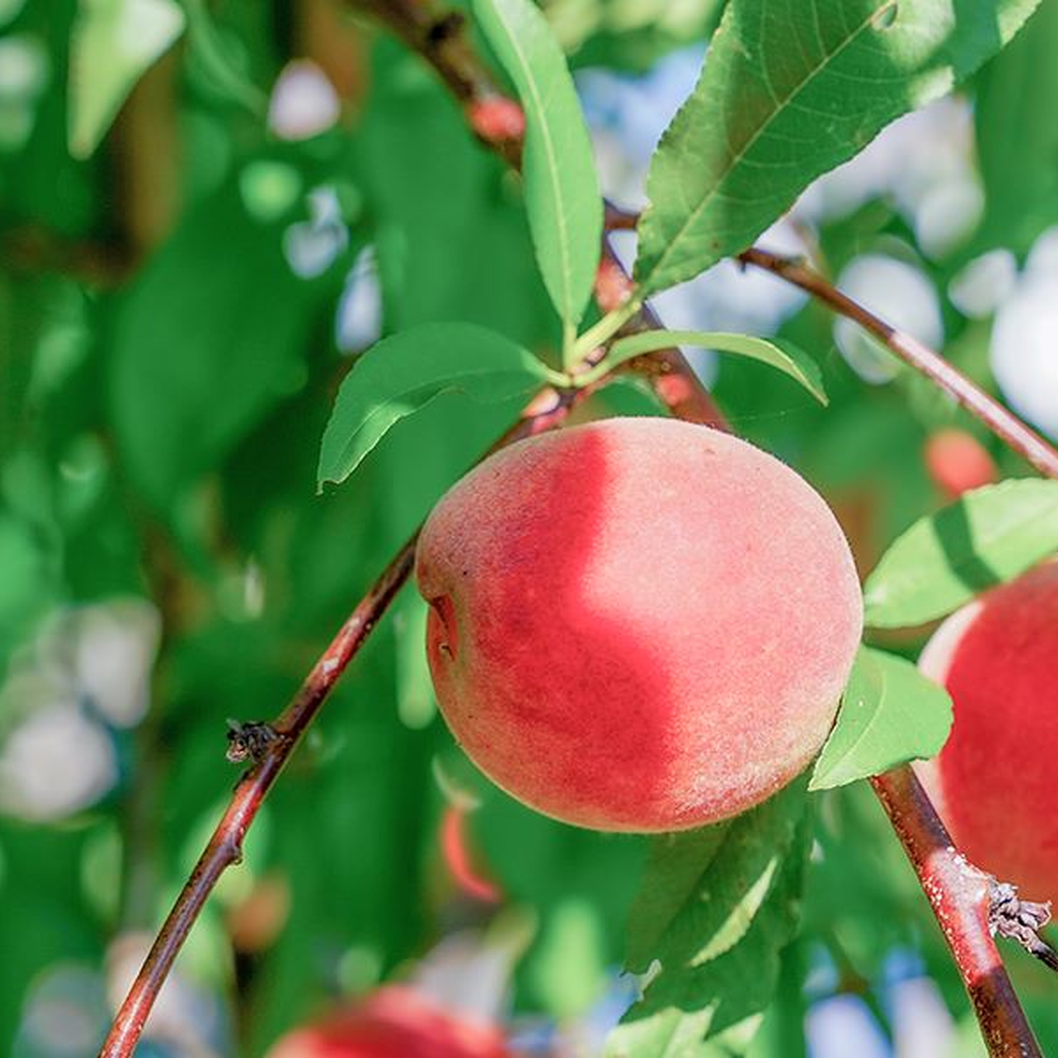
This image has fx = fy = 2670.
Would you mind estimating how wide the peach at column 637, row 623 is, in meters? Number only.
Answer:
0.071
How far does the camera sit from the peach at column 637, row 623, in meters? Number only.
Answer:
0.423
